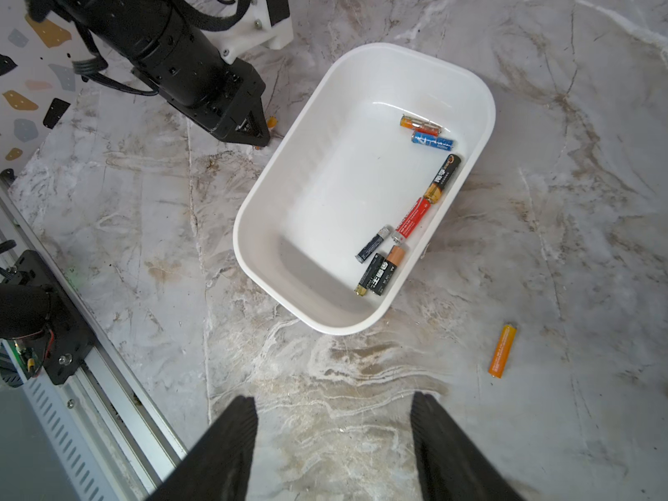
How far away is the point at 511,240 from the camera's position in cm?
26.4

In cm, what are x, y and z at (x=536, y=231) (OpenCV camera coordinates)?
(18.8, -1.7, 26.1)

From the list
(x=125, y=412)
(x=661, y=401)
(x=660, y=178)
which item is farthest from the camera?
(x=125, y=412)

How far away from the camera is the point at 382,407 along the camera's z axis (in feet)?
0.861

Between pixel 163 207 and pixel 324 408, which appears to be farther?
pixel 163 207

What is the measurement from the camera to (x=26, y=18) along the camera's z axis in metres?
0.443

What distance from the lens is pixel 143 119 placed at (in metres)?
0.425

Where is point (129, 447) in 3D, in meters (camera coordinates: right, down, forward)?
(-0.231, 0.208, 0.318)

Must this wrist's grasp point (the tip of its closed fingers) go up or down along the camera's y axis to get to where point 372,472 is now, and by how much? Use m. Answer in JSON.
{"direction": "down", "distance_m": 0.136}

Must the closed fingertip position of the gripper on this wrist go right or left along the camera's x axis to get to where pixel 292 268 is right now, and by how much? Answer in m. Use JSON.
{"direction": "left", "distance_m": 0.048}

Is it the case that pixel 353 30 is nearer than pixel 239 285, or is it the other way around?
pixel 239 285

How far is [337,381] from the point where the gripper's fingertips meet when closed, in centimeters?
19.5

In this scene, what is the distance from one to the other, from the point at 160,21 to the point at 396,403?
0.341 meters

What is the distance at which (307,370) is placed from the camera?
0.287 m

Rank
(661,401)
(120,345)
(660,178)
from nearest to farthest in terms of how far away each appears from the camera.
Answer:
(661,401), (660,178), (120,345)

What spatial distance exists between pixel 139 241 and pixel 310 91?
294mm

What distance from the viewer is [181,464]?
65mm

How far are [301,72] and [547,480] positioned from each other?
465 mm

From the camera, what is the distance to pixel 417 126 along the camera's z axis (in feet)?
0.992

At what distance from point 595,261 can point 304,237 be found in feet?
0.892

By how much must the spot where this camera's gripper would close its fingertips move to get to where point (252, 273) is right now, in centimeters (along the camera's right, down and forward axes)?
(-7.4, -3.1, 15.6)

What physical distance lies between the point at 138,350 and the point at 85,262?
15.9 cm

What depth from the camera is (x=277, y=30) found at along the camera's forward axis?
27.4cm

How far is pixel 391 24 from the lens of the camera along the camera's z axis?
1.146 feet

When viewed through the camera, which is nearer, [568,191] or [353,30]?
[568,191]

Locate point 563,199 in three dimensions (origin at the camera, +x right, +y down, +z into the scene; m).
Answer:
(0.213, -0.044, 0.260)

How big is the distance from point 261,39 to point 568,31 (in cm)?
31.7
